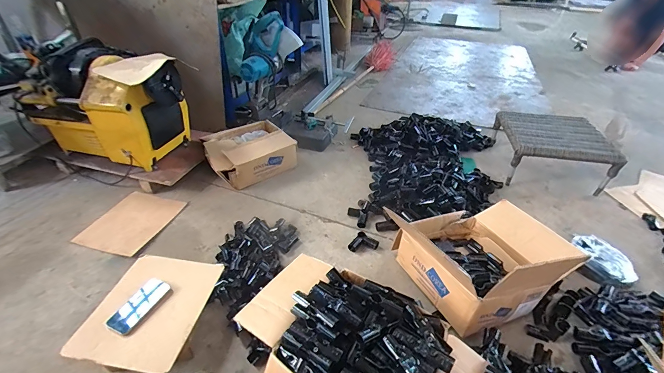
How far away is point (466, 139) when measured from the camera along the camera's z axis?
5.675ft

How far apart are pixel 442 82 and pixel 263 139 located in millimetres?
1819

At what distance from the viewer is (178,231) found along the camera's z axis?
1193 millimetres

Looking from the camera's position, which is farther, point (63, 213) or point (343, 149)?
point (343, 149)

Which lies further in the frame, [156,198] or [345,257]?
[156,198]

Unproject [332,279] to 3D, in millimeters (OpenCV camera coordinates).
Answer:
(1, 248, 852)

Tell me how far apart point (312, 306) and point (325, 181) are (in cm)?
76.4

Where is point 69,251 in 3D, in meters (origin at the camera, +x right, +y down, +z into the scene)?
(-0.916, 0.227, 1.114)

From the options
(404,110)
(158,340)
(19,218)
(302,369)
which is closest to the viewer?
(302,369)

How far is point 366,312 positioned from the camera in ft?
2.49

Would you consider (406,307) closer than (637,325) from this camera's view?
Yes

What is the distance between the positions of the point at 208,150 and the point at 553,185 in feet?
5.26

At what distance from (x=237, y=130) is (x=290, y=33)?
0.53 m

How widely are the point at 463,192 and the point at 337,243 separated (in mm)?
555

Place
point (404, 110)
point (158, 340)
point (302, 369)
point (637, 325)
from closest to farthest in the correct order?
1. point (302, 369)
2. point (158, 340)
3. point (637, 325)
4. point (404, 110)

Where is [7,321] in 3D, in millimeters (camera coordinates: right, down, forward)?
(-916, 382, 901)

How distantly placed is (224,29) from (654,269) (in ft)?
6.95

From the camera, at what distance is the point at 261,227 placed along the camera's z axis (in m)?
1.15

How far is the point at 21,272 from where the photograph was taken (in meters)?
1.03

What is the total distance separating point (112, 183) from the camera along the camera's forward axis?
4.607 feet

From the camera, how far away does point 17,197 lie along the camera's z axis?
140.2 cm

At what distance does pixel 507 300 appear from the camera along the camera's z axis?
2.646 feet

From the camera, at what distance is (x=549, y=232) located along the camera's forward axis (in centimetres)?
97.5
